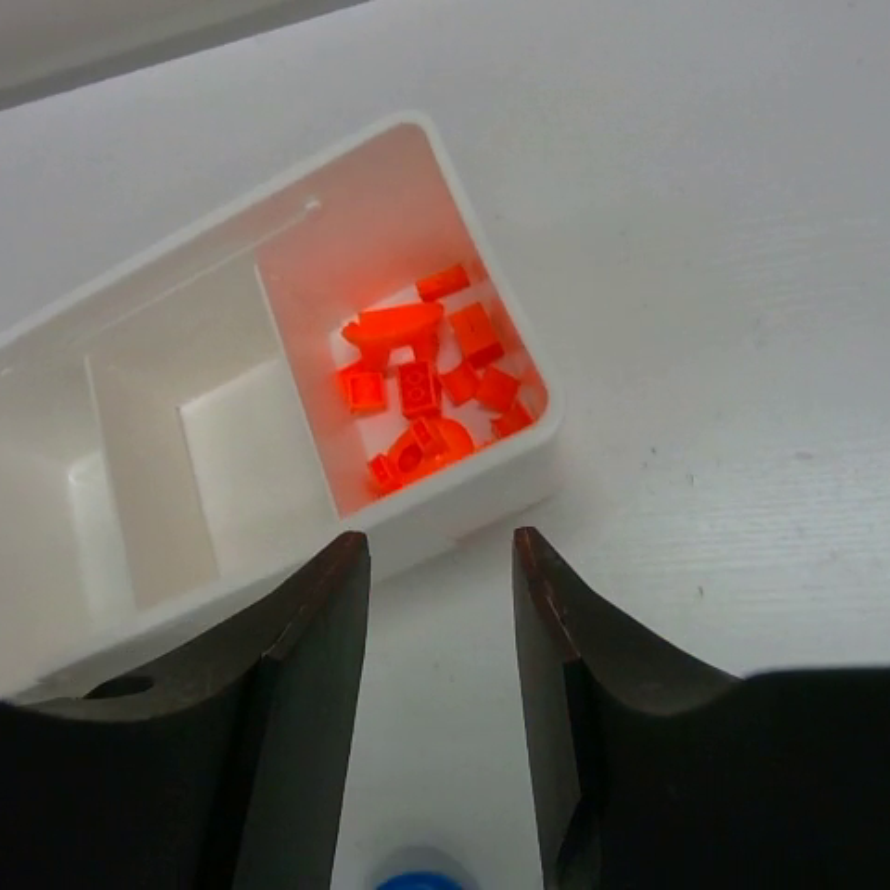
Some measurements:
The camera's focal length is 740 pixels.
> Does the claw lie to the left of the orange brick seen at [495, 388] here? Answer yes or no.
yes
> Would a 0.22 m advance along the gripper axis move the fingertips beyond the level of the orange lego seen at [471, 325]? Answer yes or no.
yes
